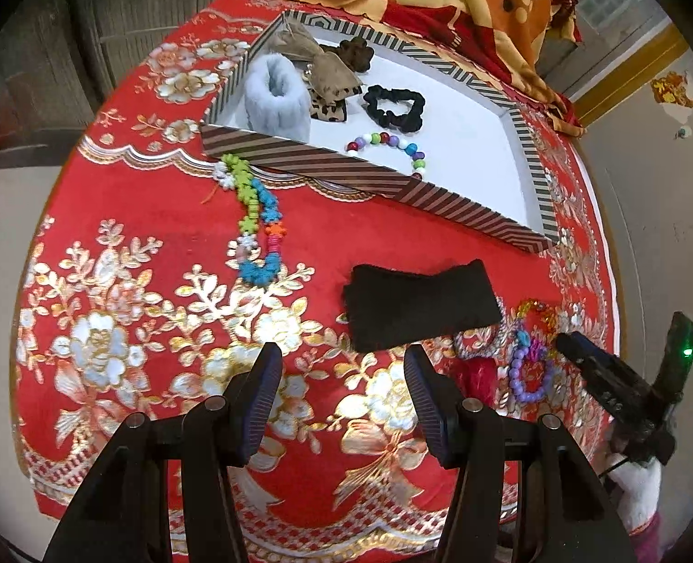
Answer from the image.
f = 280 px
What's the distance from my viewpoint to the spot at [565, 367] in centimetres? Digits only.

25

Less than 6.6 cm between the lens and the spot at [307, 444]? Reply YES or NO.

NO

Guess how far the spot at [427, 76] is from the lens. I need it in centimetres. Digits only.

28

